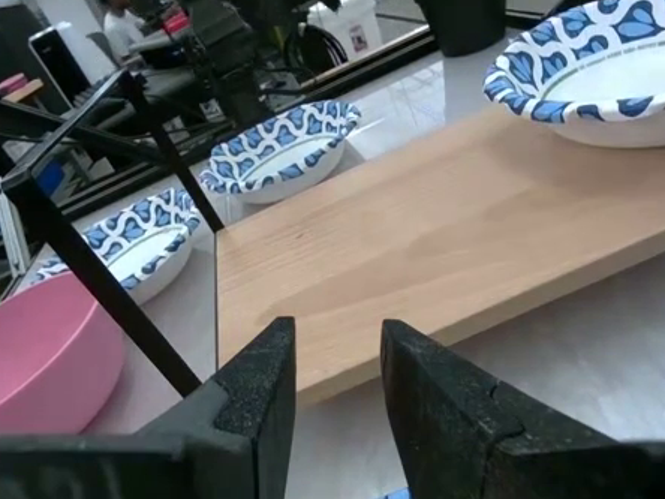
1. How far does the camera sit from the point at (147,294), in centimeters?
38.2 cm
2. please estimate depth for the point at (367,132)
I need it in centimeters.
53.8 cm
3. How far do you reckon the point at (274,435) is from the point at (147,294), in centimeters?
34.2 cm
